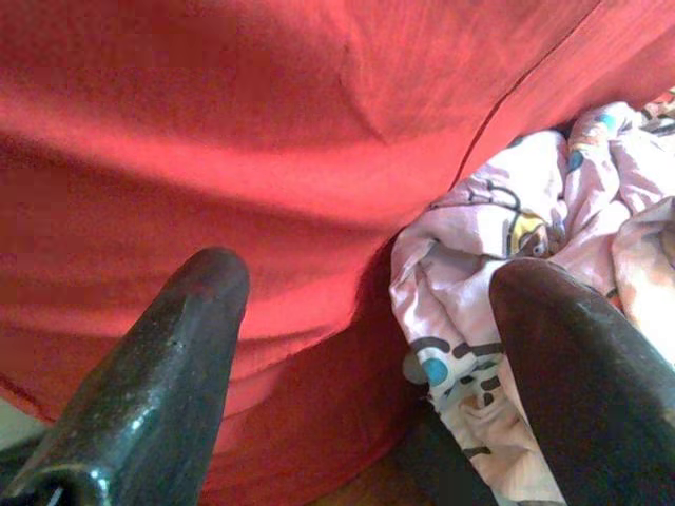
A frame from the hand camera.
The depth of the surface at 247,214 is 14.8 cm.
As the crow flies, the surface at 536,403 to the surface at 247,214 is 10.5 cm.
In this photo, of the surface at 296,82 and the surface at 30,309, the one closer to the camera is the surface at 296,82.
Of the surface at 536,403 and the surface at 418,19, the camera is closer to the surface at 536,403.
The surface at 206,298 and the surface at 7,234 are 7.2 cm apart.
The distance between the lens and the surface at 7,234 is 10.9 cm.
